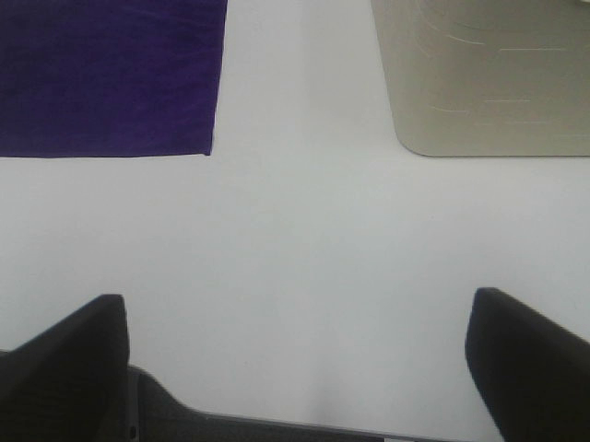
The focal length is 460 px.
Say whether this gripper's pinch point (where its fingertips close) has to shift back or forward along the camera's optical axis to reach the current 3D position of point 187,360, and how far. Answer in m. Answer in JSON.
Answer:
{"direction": "forward", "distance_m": 0.202}

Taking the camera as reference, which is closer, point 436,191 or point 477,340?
point 477,340

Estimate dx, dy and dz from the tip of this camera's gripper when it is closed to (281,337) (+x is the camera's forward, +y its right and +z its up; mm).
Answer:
(211, -10, -64)

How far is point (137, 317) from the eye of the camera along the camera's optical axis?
0.34 metres

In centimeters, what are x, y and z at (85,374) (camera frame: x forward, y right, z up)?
(9.8, -4.4, -3.5)

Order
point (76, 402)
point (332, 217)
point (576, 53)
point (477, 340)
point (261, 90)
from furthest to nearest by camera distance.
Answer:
point (261, 90), point (332, 217), point (576, 53), point (477, 340), point (76, 402)

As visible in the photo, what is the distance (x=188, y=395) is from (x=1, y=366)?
9.69 inches

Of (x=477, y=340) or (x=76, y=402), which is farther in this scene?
(x=477, y=340)

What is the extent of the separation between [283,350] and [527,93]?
10.41 inches

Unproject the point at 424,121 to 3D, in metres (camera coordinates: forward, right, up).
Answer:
(0.388, 0.109, 0.071)

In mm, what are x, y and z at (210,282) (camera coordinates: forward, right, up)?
(354, -65, -59)

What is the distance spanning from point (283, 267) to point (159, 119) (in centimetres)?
19.6

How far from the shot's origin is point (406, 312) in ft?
1.13

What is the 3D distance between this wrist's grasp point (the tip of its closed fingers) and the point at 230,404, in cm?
21.7

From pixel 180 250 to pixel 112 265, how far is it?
0.170 feet

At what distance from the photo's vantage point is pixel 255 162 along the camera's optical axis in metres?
0.42

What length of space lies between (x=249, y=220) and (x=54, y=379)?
0.30 m

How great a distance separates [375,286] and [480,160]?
0.17m

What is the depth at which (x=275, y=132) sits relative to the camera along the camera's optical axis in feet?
1.44

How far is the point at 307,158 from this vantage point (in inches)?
16.59

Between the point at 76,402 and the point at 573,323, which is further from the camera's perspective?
the point at 573,323

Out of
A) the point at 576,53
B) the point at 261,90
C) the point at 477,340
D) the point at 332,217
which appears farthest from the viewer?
the point at 261,90

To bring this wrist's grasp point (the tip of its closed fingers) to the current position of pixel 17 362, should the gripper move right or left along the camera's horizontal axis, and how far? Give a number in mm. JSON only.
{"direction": "left", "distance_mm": 50}

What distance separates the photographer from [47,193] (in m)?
0.40

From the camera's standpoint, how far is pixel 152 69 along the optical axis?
18.76 inches

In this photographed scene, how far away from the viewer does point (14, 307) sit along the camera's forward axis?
1.118 ft

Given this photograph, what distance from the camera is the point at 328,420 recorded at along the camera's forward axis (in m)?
0.30
